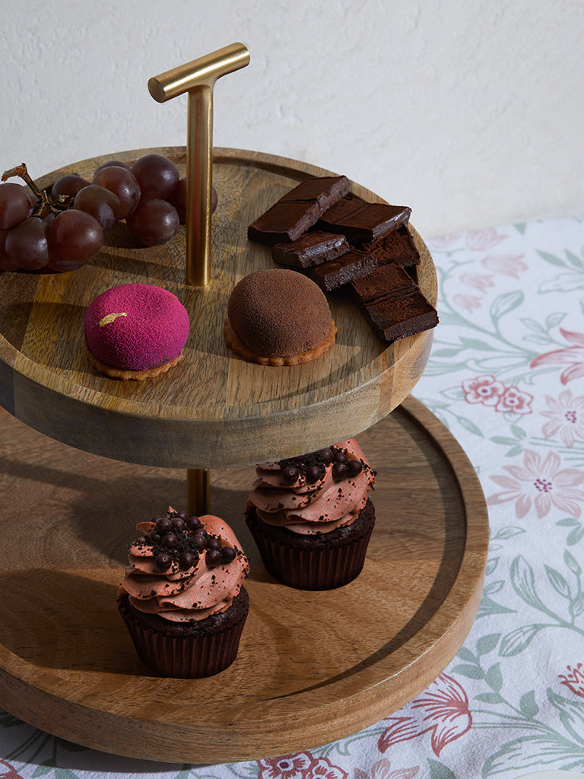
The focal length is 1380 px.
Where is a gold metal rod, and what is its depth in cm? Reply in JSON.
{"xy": [199, 143], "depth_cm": 68.9}
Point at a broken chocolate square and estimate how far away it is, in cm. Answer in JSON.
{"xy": [297, 210], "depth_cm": 75.0}
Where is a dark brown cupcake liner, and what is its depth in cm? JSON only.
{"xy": [185, 647], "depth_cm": 73.5}
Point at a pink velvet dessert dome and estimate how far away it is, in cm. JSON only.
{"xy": [135, 327], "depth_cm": 65.6}
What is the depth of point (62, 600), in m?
0.792
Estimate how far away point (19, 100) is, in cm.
99.9
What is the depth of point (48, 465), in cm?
88.7
